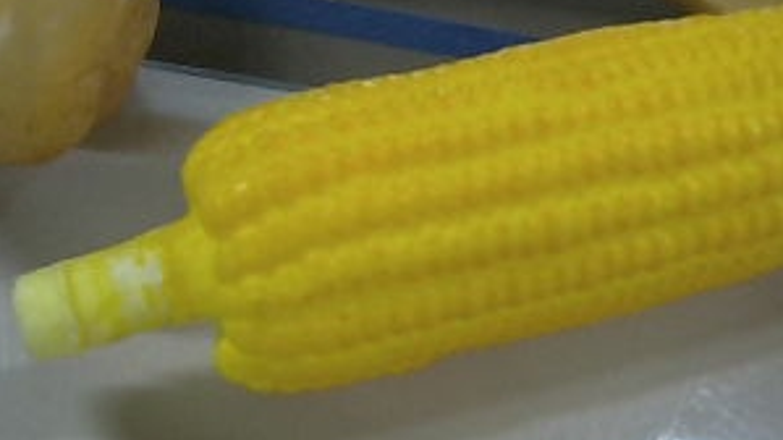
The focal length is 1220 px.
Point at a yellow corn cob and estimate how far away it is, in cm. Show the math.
Pixel: (396, 221)
Edge pixels: (543, 44), (602, 318)
Apparent span = sqrt((602 - 543)^2 + (318 - 44)^2) = 280 px
True span: about 4.6 cm
Distance from the camera = focal length * true span / apparent span = 1220 * 4.6 / 280 = 20.0 cm
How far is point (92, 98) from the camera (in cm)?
20.8
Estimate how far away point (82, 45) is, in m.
0.201
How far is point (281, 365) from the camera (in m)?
0.193
